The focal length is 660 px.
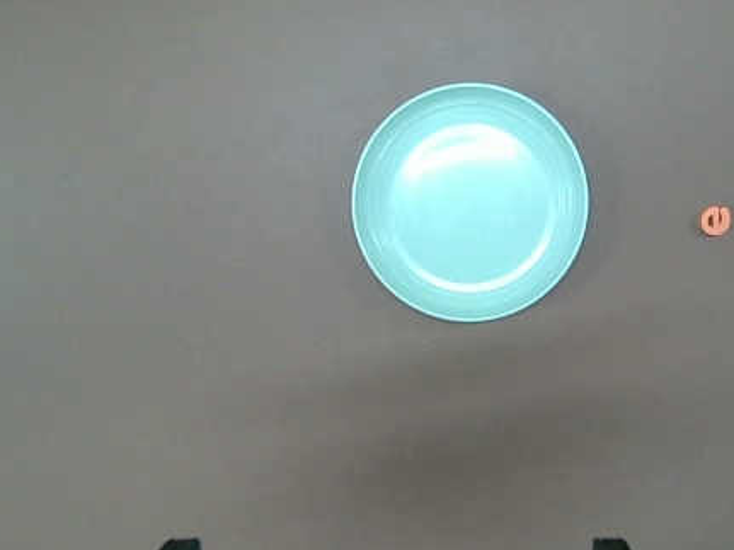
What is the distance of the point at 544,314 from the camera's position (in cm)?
57.3

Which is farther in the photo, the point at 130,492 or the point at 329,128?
the point at 130,492

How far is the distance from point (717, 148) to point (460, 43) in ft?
0.78

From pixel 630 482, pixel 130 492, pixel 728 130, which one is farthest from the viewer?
pixel 130 492

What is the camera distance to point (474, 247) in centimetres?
56.8

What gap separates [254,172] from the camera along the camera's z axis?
1.942 ft

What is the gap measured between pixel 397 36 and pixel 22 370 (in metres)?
0.45

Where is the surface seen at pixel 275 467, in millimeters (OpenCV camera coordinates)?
(-84, 179, 618)

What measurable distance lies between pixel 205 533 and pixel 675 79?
0.59 meters

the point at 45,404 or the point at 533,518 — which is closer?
the point at 533,518

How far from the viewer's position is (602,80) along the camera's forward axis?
548 mm

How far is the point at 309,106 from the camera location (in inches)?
22.85

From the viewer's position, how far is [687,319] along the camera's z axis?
0.56m

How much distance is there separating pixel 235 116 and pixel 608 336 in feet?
1.24

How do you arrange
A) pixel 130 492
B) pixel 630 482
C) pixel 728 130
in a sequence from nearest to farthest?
pixel 728 130 → pixel 630 482 → pixel 130 492

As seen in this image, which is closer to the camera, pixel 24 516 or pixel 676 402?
pixel 676 402

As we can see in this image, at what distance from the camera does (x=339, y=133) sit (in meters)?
0.58

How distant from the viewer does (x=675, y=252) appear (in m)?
0.55

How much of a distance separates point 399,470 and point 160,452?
0.22 metres

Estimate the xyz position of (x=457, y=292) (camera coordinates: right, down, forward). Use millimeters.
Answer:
(79, 15, 571)

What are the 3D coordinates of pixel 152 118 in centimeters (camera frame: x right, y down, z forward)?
(-18.3, -13.4, 59.8)

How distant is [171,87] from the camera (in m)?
0.59

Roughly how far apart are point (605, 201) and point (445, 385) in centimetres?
21.6
